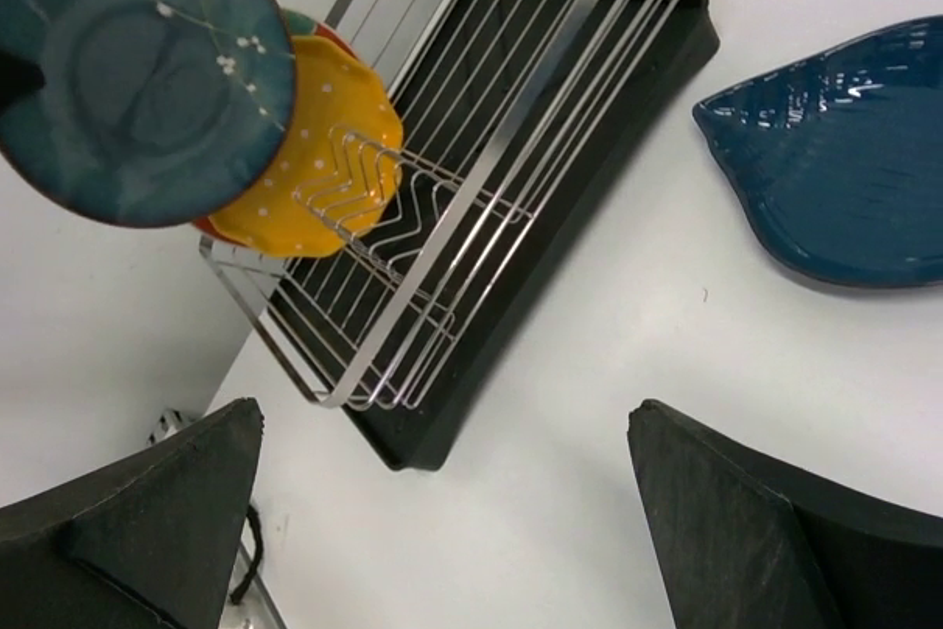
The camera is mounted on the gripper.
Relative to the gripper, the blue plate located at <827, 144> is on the right.
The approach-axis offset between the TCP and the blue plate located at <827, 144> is 23.5 cm.
